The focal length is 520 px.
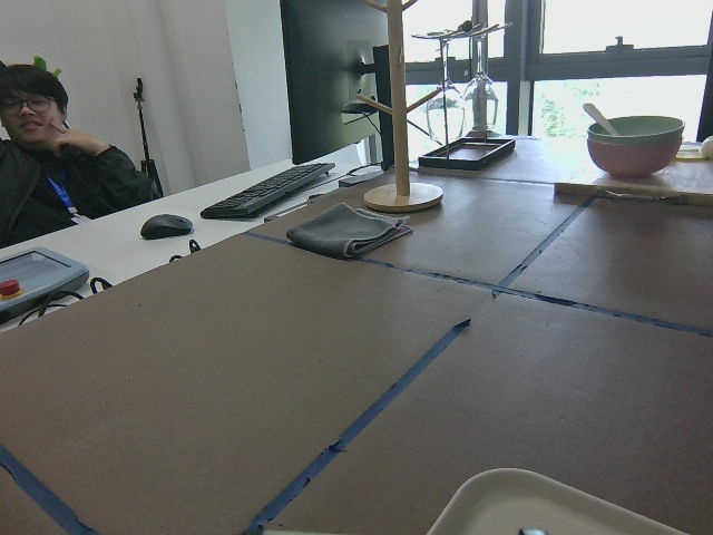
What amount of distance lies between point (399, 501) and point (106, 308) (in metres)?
0.41

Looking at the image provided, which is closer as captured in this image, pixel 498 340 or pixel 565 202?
pixel 498 340

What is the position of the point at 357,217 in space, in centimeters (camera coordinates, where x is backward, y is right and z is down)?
(-71.5, 0.0, -7.3)

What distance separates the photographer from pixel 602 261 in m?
0.56

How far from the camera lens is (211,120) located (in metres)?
2.27

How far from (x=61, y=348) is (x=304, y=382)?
0.25 meters

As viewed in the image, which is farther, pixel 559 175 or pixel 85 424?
pixel 559 175

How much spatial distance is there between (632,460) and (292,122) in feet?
2.60

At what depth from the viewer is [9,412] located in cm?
40.1

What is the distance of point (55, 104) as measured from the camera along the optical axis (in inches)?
58.29

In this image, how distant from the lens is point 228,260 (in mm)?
660

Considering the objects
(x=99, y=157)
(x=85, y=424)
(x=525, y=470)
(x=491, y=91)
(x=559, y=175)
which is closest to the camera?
(x=525, y=470)

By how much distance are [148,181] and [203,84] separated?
2.879 feet

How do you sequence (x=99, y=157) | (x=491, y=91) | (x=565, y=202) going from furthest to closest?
(x=99, y=157) → (x=491, y=91) → (x=565, y=202)

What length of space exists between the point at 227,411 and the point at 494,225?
445 millimetres

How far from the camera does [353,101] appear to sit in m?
1.11

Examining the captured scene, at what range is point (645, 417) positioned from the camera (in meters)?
0.34

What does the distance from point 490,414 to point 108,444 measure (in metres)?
0.26

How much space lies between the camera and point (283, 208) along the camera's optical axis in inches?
47.15

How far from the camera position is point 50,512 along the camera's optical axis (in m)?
0.31

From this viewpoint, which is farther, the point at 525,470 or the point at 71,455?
the point at 71,455

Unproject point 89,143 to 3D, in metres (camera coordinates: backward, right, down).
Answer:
(-1.476, -0.763, -0.363)

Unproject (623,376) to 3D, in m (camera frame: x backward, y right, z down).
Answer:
(-0.376, 0.193, 0.077)
